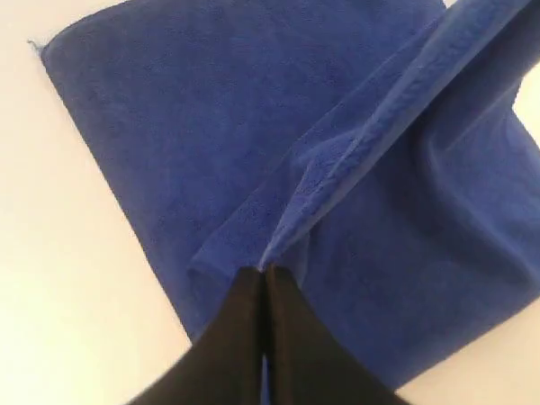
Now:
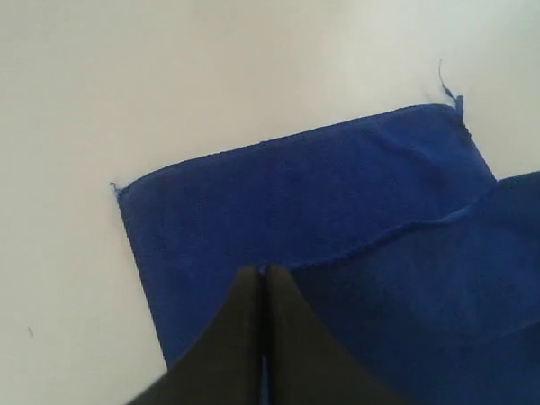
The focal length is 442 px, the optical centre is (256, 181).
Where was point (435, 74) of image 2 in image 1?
out of view
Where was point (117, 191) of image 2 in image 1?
[38, 49]
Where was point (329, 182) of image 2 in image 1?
[256, 13]
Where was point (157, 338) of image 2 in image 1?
[106, 182]
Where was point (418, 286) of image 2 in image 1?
[349, 104]
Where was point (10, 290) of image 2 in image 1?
out of view
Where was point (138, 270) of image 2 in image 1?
[74, 124]
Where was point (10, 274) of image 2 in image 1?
out of view
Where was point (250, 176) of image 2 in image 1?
[173, 19]
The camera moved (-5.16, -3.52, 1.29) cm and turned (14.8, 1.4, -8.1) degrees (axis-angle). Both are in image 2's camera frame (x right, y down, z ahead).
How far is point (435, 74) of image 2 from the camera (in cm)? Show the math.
Same point in image 1: out of view, so can't triangulate
Estimated depth ≈ 41.5 cm
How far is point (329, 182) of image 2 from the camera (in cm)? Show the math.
Same point in image 1: (256, 13)
Lens distortion: small
Without the rotation = (256, 13) rotated by (-14.8, -1.4, 8.1) degrees = (260, 135)
Parallax in x = 260 - 329 = -69 px
Pixels from centre = 260 - 256 = 4 px
Depth = (focal length * move right - pixels from centre * move ahead) / parallax = (442 * (-5.16) - 4 * 1.29) / (-69) = (-2280.72 - 5.16) / (-69) = -2285.88 / (-69) = 33.1 cm
